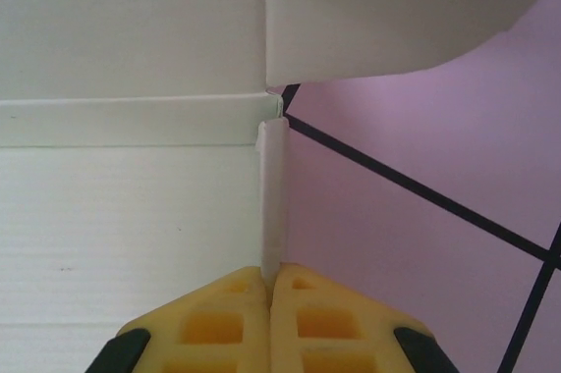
[request] aligned with the paper box at column 119, row 37 within 40 millimeters? Format: JSON
[reply] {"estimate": false}
[request] What is the depth gap between the gripper fingertips and the paper box at column 119, row 37, along the approach direction only? In millimeters, please. No need to be exact. Format: JSON
[reply] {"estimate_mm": 66}
